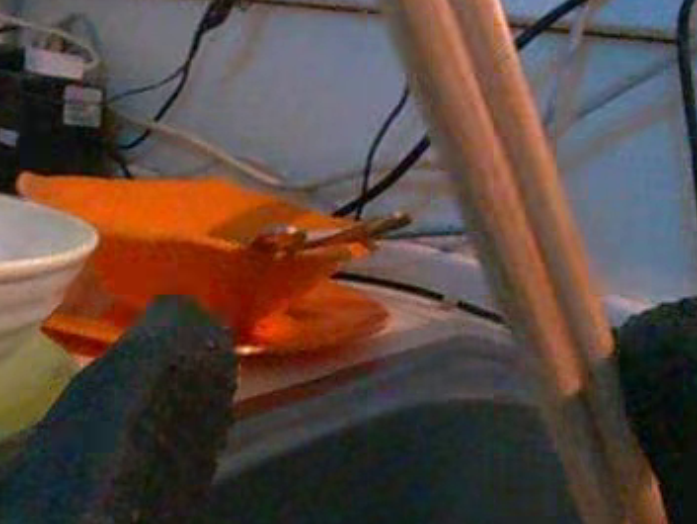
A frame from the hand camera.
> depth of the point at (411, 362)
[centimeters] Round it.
Its depth is about 45 centimeters.
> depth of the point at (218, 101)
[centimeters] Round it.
Its depth is about 70 centimeters.
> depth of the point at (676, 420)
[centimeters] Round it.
Its depth is about 8 centimeters.
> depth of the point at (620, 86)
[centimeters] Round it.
Its depth is about 50 centimeters.
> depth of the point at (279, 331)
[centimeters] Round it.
Its depth is about 44 centimeters.
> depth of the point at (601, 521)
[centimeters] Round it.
Its depth is about 10 centimeters.
